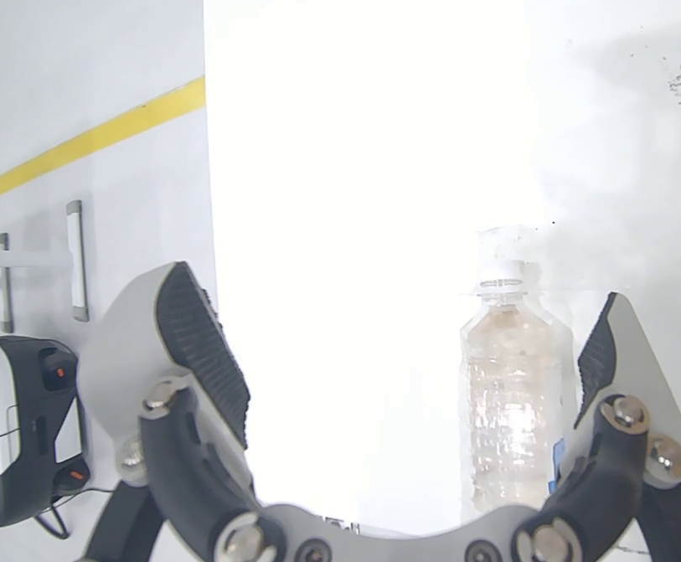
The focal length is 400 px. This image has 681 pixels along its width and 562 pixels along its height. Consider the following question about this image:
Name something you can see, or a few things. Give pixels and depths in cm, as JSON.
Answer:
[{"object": "plastic bottle", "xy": [507, 399], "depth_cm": 27.0}]

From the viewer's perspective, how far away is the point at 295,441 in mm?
375

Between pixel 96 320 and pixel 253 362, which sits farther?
pixel 96 320

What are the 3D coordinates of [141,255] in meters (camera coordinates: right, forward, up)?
(-0.691, 1.499, 0.091)

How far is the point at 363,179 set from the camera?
1.074 ft

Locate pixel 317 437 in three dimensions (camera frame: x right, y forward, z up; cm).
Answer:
(-2.0, 36.1, -13.9)

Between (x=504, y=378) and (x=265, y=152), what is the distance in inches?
11.29

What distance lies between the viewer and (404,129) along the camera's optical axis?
1.004 ft

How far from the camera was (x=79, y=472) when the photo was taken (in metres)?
1.681

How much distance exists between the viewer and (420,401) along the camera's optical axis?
1.007ft

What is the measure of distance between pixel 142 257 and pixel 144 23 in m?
0.835

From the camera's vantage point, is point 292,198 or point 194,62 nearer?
point 292,198

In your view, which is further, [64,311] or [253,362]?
[64,311]

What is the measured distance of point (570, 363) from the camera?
24.7 centimetres

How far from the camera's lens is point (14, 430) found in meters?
1.501

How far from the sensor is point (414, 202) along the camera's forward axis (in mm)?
304

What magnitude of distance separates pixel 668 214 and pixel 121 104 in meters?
1.780

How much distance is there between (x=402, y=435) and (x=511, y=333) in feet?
0.397
